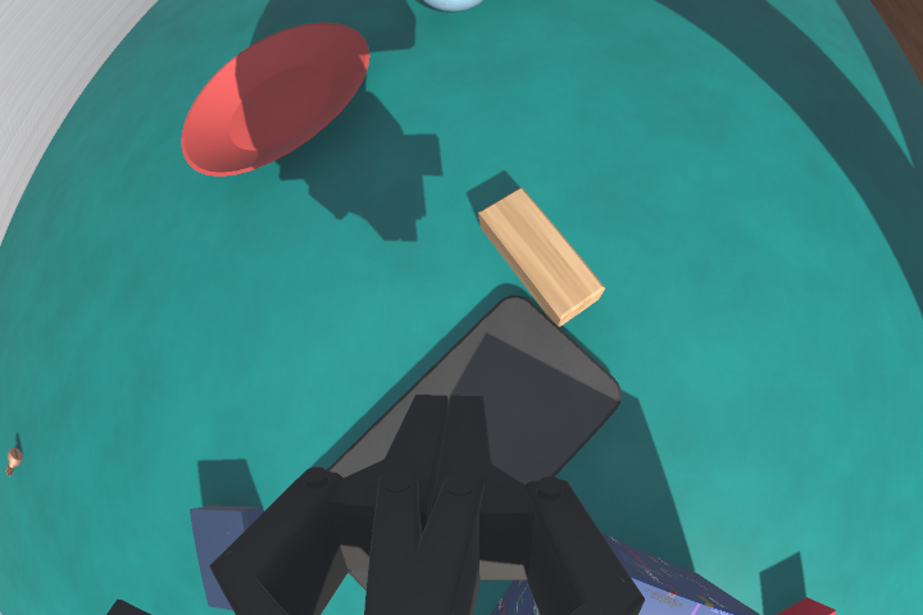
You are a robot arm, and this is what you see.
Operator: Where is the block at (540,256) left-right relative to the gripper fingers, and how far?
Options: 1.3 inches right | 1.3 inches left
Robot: 1.3 inches right
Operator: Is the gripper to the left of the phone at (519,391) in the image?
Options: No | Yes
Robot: Yes
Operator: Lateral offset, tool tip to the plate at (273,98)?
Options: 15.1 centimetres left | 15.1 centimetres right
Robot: 15.1 centimetres left
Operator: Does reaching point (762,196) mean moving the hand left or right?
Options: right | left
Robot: right
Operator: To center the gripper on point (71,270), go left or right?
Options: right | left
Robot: left
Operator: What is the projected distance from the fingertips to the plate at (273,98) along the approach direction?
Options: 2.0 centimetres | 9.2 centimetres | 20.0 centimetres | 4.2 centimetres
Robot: 20.0 centimetres
